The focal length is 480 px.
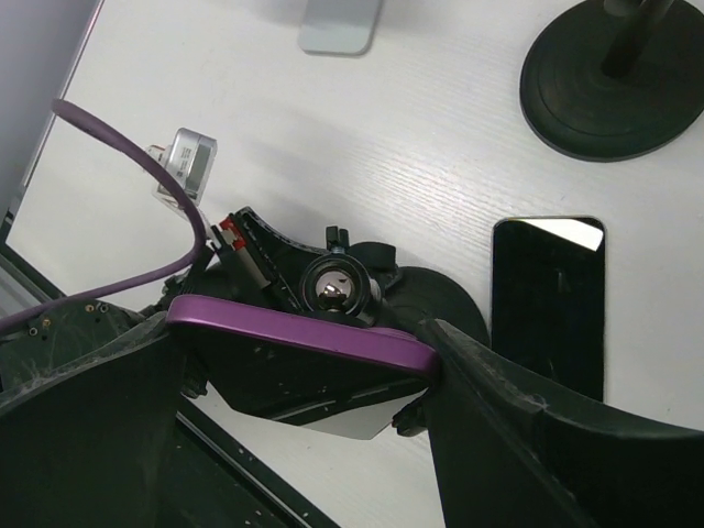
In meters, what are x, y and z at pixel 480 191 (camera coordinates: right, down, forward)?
(0.093, -0.053, 0.358)

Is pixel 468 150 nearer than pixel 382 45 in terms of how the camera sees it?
Yes

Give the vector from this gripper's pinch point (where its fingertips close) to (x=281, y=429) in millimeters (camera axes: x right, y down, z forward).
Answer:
(-45, 123, 252)

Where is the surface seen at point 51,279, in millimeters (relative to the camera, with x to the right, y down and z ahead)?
(-342, 18, 509)

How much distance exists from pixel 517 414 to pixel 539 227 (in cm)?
28.4

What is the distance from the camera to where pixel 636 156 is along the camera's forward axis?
325 millimetres

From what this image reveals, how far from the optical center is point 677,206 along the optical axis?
1.041ft

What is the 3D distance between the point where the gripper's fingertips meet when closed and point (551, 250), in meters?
0.240

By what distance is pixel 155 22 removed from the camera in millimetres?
476

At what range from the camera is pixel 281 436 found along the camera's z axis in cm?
40.0

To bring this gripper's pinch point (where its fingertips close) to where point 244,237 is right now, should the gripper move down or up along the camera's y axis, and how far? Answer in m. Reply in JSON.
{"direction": "up", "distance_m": 0.034}

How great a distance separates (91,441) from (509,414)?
0.226 ft

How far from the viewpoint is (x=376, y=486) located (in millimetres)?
370

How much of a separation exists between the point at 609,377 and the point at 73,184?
1.770 ft

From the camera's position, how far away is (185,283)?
0.295 meters

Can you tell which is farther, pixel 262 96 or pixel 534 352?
pixel 262 96

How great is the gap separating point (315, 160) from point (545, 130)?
0.177 meters

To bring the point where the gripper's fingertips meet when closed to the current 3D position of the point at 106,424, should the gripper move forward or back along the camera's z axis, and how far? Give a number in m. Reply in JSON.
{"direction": "back", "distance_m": 0.069}

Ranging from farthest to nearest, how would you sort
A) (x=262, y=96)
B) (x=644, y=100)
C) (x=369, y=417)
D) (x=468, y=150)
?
(x=262, y=96)
(x=468, y=150)
(x=644, y=100)
(x=369, y=417)

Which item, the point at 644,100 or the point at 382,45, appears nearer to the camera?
the point at 644,100

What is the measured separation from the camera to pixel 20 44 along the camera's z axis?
51.0cm

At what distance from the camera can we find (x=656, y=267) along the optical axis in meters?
0.319

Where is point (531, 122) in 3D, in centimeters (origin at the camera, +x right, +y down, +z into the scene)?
(12.4, -9.9, 34.1)

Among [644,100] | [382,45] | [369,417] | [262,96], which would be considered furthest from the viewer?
[262,96]

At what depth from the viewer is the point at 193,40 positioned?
45.7cm

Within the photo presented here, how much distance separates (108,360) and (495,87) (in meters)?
0.342

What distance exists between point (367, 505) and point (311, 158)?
28.4cm
